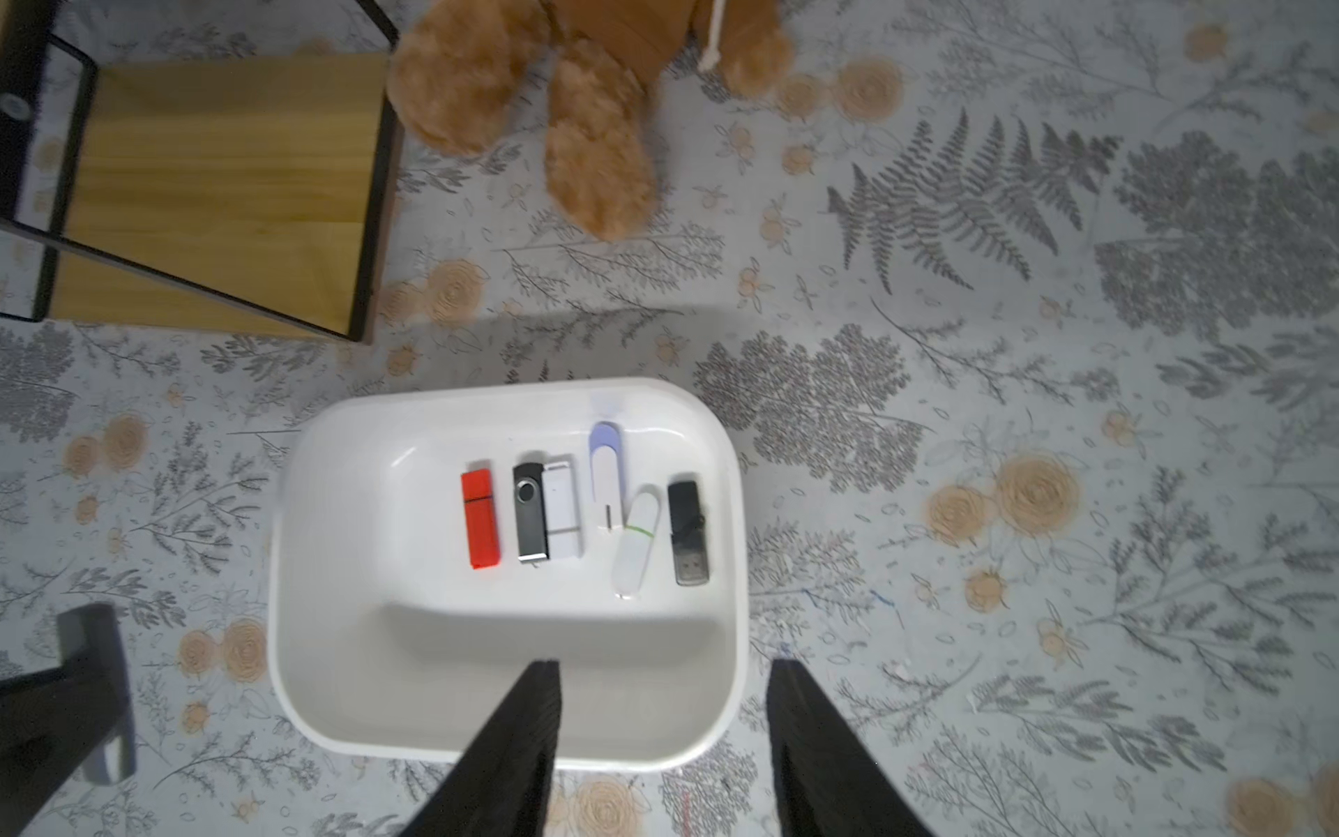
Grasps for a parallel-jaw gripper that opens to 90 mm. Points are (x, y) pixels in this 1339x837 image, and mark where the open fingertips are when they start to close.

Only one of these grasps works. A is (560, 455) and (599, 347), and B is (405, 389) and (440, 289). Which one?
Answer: A

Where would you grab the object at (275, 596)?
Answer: [[517, 453], [519, 376]]

